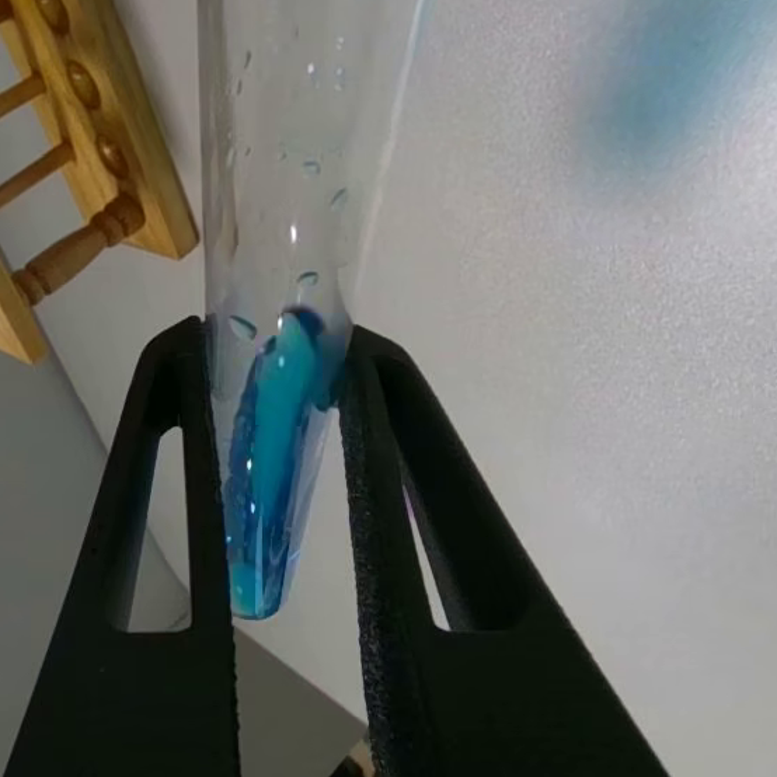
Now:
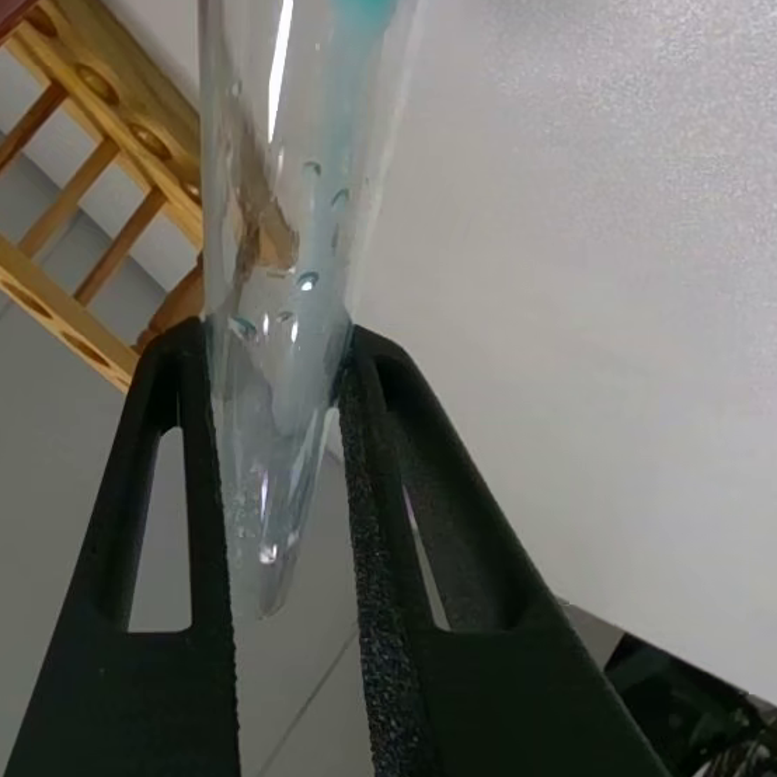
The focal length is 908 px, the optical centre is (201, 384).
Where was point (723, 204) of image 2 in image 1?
[625, 234]
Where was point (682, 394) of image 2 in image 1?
[518, 444]
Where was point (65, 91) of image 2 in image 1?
[10, 11]
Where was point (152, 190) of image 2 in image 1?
[62, 142]
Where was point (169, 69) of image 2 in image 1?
[128, 13]
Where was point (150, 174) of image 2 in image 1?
[67, 124]
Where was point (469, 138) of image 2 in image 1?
[410, 135]
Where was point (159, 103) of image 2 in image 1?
[108, 44]
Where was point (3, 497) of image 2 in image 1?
out of view
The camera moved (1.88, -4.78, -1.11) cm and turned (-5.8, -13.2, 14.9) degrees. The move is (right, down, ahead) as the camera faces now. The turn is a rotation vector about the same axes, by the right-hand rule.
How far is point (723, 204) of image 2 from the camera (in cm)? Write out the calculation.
In image 1: (625, 234)
Lens distortion: small
With the camera's turn undone = (625, 234) rotated by (5.8, 13.2, -14.9) degrees = (853, -46)
Shift in y = -46 - 204 = -250 px
Pixels from centre = -46 - 384 = -430 px
Depth = (focal length * move down - pixels from centre * move ahead) / shift = (908 * (-4.78) - (-430) * (-1.11)) / (-250) = (-4340.24 - 477.3) / (-250) = -4817.54 / (-250) = 19.3 cm
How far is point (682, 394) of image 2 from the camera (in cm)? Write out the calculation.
In image 1: (518, 444)
Lens distortion: small
With the camera's turn undone = (518, 444) rotated by (5.8, 13.2, -14.9) degrees = (770, 231)
Shift in y = 231 - 394 = -163 px
Pixels from centre = 231 - 384 = -153 px
Depth = (focal length * move down - pixels from centre * move ahead) / shift = (908 * (-4.78) - (-153) * (-1.11)) / (-163) = (-4340.24 - 169.83) / (-163) = -4510.07 / (-163) = 27.7 cm
